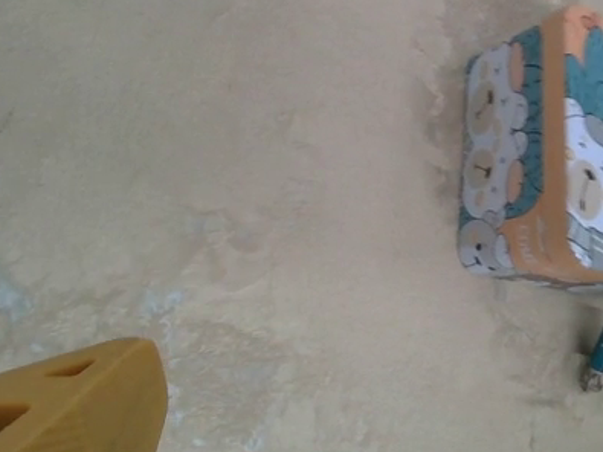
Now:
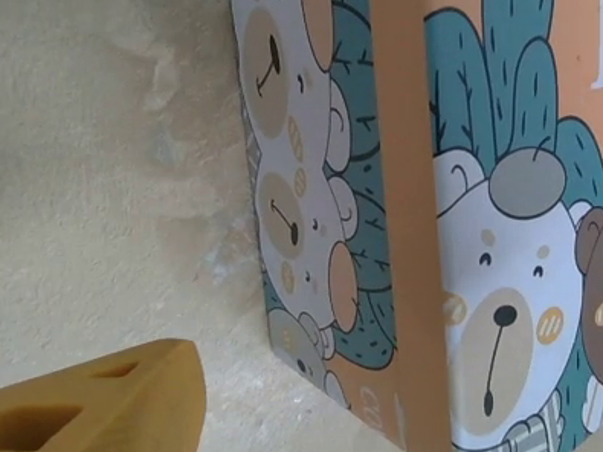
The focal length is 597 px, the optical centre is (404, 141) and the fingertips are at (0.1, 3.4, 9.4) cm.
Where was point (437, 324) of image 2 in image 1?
[562, 160]
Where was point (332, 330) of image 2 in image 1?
[504, 208]
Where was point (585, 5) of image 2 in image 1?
out of view
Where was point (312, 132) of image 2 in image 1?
[506, 119]
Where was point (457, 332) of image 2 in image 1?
[570, 163]
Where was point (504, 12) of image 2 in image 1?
[590, 66]
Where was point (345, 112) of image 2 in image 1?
[525, 102]
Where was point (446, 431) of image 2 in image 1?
[563, 204]
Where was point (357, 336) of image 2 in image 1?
[520, 201]
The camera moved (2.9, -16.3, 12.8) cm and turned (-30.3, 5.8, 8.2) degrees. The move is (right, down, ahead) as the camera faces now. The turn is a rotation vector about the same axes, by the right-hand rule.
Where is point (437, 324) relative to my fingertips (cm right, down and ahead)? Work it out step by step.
Match in image 1: (562, 160)
Lens distortion: small
With the camera's turn undone = (562, 160) rotated by (30.3, -5.8, -8.2) degrees = (492, -201)
Shift in y = -201 − 324 = -525 px
Pixels from centre = -201 − 141 = -342 px
Depth = (focal length × move down − pixels from centre × move ahead) / shift = (597 × (-16.3) − (-342) × 12.8) / (-525) = (-9731.1 − (-4377.6)) / (-525) = -5353.5 / (-525) = 10.2 cm
Right of the camera = (x − centre x) × depth / focal length = (437 − 404) × 10.2 / 597 = 0.6 cm
Down from the camera = (y − centre y) × depth / focal length = (324 − 141) × 10.2 / 597 = 3.1 cm
Offset = (right, down, depth) − fingertips = (0.6, 3.1, 10.2) − (0.1, 3.4, 9.4) = (0.5, -0.3, 0.8) cm
Between the fingers? maybe
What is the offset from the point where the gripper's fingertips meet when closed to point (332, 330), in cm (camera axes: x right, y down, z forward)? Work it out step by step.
Match in image 1: (504, 208)
Lens distortion: small
With the camera's turn undone = (504, 208) rotated by (30.3, -5.8, -8.2) degrees = (433, -134)
Shift in y = -134 − 330 = -464 px
Pixels from centre = -134 − 141 = -275 px
Depth = (focal length × move down − pixels from centre × move ahead) / shift = (597 × (-16.3) − (-275) × 12.8) / (-464) = (-9731.1 − (-3520)) / (-464) = -6211.1 / (-464) = 13.4 cm
Right of the camera = (x − centre x) × depth / focal length = (332 − 404) × 13.4 / 597 = -1.6 cm
Down from the camera = (y − centre y) × depth / focal length = (330 − 141) × 13.4 / 597 = 4.2 cm
Offset = (right, down, depth) − fingertips = (-1.6, 4.2, 13.4) − (0.1, 3.4, 9.4) = (-1.7, 0.8, 4.0) cm
Between the fingers? no
